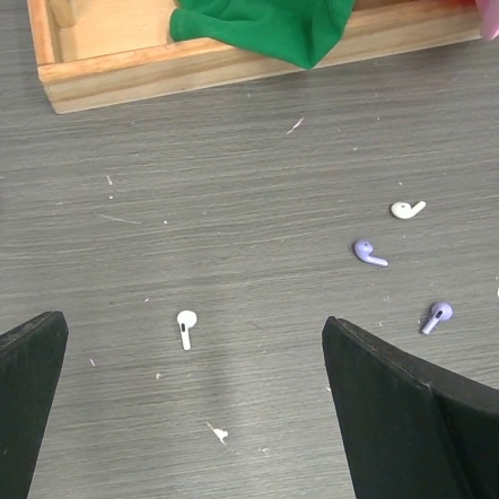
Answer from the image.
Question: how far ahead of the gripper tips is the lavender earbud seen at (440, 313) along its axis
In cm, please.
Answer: around 13.2 cm

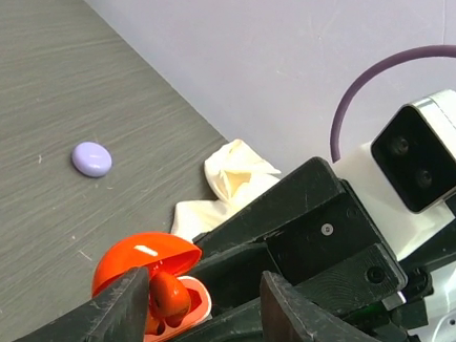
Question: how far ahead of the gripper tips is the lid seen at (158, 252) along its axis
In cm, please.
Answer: around 1.0 cm

